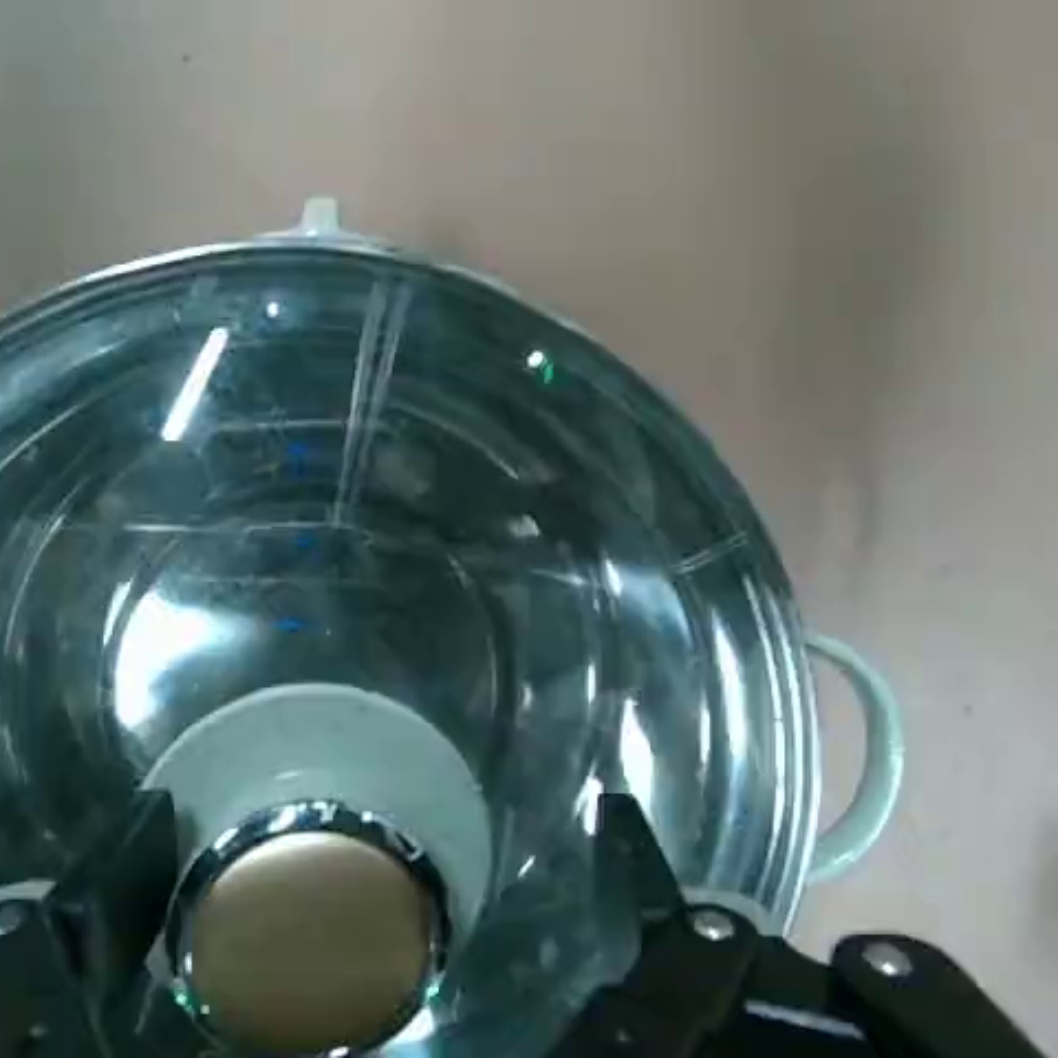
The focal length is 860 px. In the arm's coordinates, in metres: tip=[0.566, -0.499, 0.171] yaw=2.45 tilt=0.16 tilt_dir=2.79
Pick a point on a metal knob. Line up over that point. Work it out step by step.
Metal knob: pixel (311, 926)
Going straight down, the gripper lands at: (388, 818)
Error right in the image ≈ -0.014 m
Error up in the image ≈ -0.006 m
Image right, in the arm's axes = (cos(yaw), sin(yaw)) = (cos(2.45), sin(2.45)) = (-0.770, 0.638)
Image up, in the arm's axes = (-sin(yaw), cos(yaw)) = (-0.638, -0.770)
Move = error right × image right + error up × image up = -0.014 × (-0.770, 0.638) + (-0.006) × (-0.638, -0.770) = (0.015, -0.004) m
Goal = tip + move = (0.566, -0.499) + (0.015, -0.004) = (0.581, -0.503) m
Distance to move = √(0.015² + (-0.004)²) = 0.016 m
Already lined up (within 0.02 m)? 0.016 < 0.02, so yes
